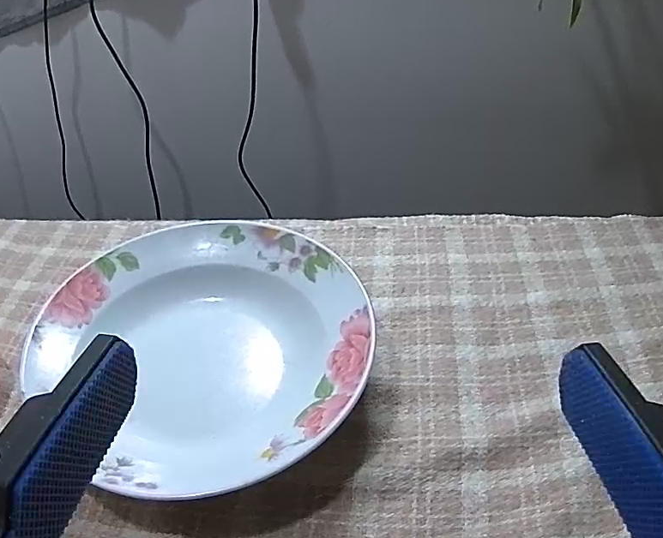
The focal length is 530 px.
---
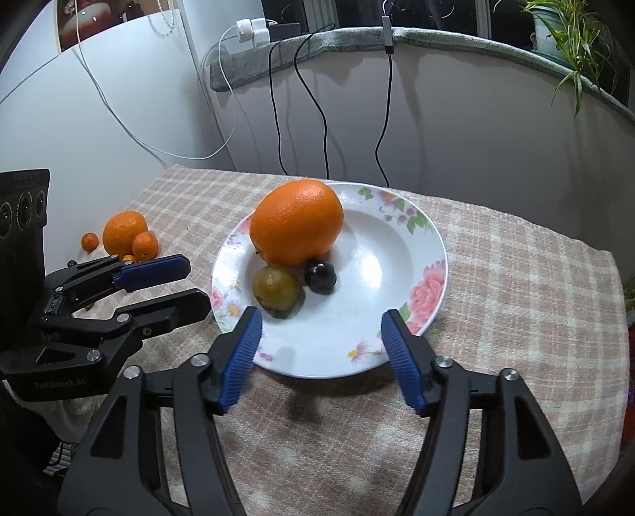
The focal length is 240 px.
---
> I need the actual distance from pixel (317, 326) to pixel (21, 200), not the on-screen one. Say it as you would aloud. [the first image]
fifty-three centimetres
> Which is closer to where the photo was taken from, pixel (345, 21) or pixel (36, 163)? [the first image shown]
pixel (345, 21)
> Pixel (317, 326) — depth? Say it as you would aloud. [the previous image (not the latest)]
twenty-seven centimetres
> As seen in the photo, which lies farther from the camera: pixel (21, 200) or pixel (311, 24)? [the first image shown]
pixel (21, 200)
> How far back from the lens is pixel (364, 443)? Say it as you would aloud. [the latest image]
eleven centimetres
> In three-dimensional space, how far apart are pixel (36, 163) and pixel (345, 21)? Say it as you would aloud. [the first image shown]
forty-one centimetres
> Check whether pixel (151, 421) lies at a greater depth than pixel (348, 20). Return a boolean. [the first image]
false
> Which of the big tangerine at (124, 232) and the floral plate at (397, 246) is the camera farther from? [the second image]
the big tangerine
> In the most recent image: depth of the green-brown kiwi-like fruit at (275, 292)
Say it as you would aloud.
sixteen centimetres
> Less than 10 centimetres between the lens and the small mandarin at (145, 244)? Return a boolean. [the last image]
false
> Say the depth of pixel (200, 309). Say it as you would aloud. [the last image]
twelve centimetres
